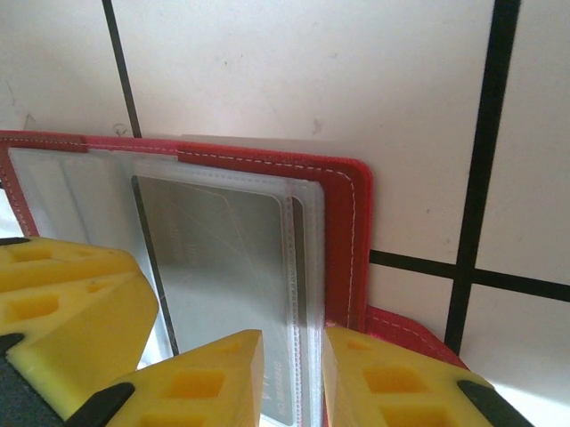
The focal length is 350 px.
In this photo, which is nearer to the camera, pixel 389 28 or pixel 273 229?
pixel 389 28

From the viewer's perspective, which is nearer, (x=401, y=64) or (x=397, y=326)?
(x=401, y=64)

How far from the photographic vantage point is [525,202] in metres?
0.069

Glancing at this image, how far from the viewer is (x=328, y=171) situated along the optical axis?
0.084 meters

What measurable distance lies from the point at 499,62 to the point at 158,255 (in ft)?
0.359

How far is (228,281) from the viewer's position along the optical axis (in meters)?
0.111

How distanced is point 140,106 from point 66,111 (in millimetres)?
40

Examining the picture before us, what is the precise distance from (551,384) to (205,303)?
0.321 ft

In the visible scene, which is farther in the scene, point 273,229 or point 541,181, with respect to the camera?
point 273,229

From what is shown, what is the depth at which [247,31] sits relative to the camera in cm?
8.3

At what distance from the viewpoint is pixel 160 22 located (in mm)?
93

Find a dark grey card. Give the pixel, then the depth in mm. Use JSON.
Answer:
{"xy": [222, 258], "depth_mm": 108}

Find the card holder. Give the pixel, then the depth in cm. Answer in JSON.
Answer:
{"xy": [344, 222], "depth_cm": 8.7}

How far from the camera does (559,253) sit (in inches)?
2.72

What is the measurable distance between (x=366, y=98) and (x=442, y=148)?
1.9 centimetres

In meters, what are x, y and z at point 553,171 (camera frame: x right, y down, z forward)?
(0.050, -0.009, 0.064)

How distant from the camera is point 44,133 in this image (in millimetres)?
134

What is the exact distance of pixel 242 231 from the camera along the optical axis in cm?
10.1

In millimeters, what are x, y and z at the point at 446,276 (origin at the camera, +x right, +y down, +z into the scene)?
(38, 14, 82)
